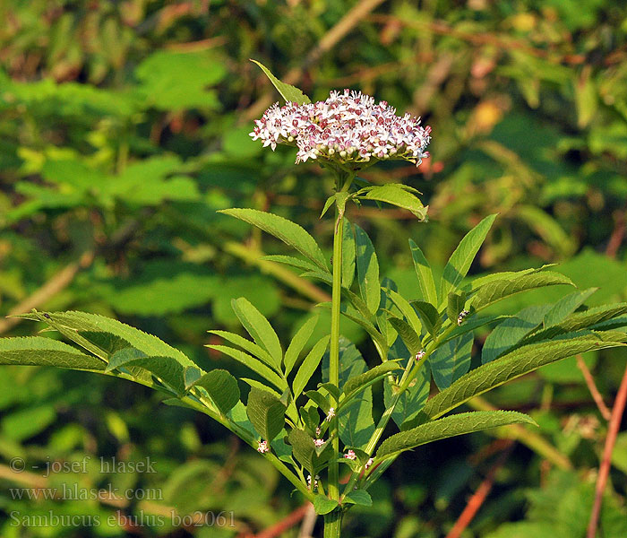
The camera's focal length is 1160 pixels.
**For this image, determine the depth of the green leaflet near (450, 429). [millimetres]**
approximately 553 mm

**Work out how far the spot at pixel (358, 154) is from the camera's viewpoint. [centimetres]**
approximately 57 cm

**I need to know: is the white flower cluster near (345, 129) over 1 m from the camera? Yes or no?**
no

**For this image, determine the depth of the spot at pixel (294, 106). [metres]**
approximately 0.59 m

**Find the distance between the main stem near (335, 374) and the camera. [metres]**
approximately 0.58 m

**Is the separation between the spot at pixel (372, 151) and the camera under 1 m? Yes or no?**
yes

